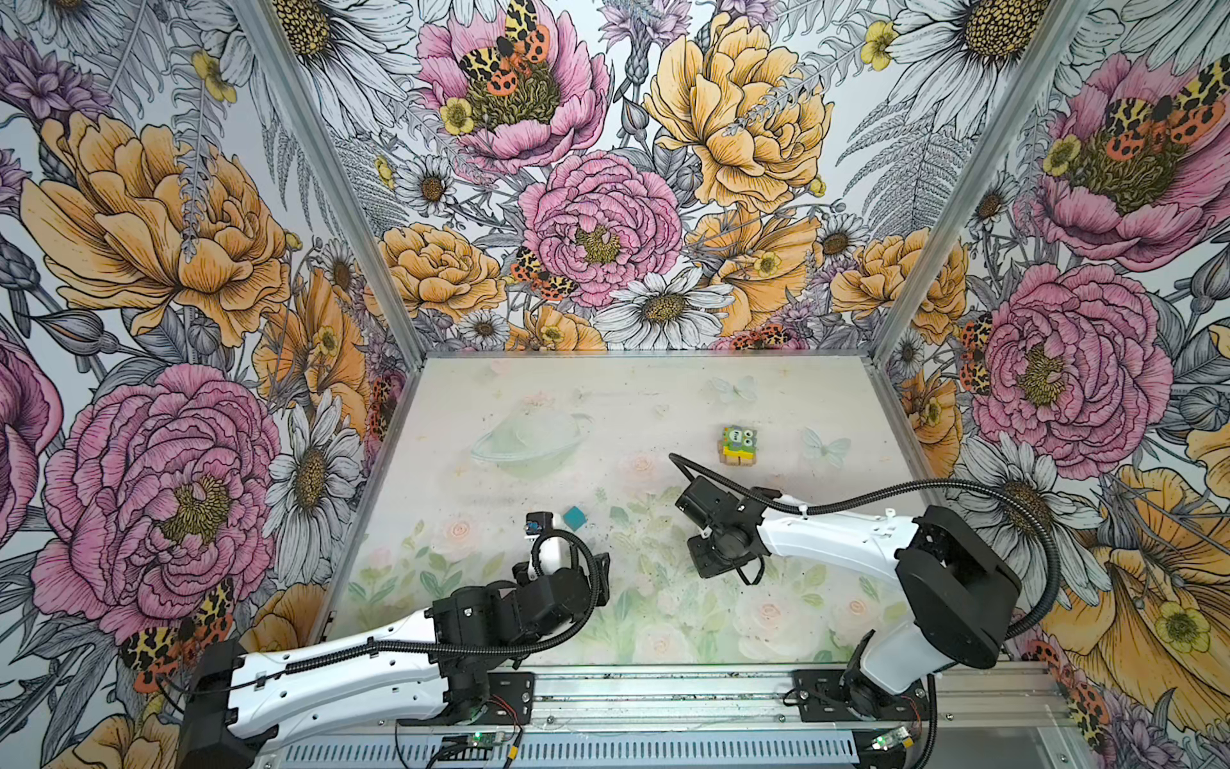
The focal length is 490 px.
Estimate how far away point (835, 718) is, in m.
0.737
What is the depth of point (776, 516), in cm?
60.3
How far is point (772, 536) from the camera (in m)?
0.602
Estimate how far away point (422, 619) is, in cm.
52.9
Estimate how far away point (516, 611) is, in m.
0.563
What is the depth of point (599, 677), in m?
0.786
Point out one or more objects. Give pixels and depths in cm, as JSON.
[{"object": "teal cube block", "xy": [574, 517], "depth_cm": 93.4}]
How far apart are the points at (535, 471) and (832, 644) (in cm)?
63.0
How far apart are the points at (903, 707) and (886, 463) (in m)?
0.463
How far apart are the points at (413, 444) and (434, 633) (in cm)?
63.3
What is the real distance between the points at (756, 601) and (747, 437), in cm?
31.5
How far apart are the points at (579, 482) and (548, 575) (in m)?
0.437
